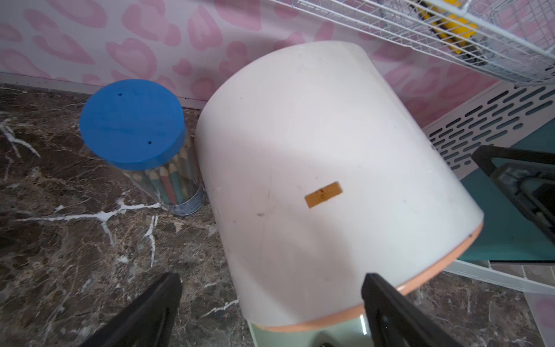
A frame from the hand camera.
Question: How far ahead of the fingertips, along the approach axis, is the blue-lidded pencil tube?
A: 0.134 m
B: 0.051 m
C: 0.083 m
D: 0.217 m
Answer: C

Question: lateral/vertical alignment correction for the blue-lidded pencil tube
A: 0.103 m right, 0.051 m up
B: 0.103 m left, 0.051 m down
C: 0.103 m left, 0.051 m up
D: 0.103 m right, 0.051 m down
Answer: C

